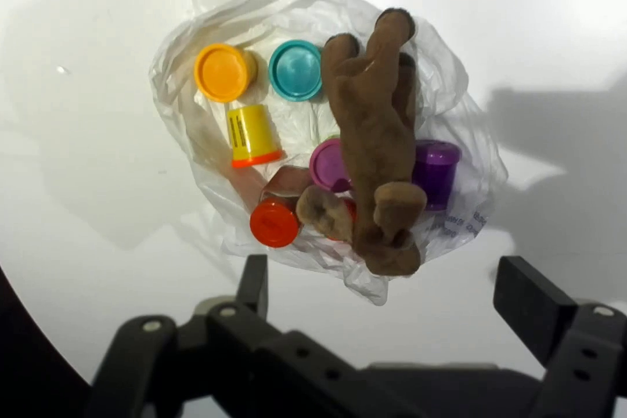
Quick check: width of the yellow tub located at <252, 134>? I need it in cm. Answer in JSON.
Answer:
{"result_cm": 4.5}
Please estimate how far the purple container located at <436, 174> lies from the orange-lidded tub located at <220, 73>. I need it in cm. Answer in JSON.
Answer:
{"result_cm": 21.9}
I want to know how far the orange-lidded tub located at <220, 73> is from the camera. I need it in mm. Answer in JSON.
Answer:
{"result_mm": 387}
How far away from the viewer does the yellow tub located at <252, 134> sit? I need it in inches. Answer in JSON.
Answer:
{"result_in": 16.3}
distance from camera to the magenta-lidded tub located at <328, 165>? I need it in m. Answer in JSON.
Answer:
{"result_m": 0.398}
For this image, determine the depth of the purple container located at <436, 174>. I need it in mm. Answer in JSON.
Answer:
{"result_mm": 396}
